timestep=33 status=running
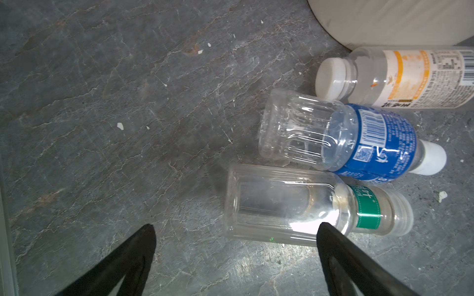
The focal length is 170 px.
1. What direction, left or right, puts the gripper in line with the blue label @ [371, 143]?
Right
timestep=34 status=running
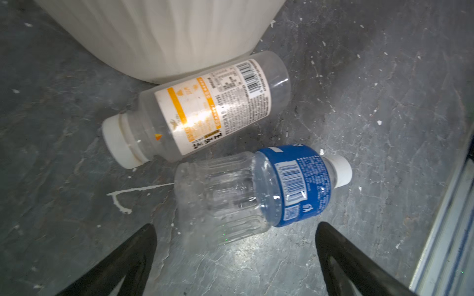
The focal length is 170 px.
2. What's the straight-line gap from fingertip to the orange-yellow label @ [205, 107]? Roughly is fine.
Approx. 81 millimetres
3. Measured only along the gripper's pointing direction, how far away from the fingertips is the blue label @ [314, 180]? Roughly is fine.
Approx. 40 millimetres
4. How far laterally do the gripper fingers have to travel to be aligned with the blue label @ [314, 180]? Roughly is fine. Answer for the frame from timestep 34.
Right 61 millimetres
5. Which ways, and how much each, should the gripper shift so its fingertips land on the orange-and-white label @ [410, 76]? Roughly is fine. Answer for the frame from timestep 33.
Right 153 millimetres; up 69 millimetres; forward 88 millimetres
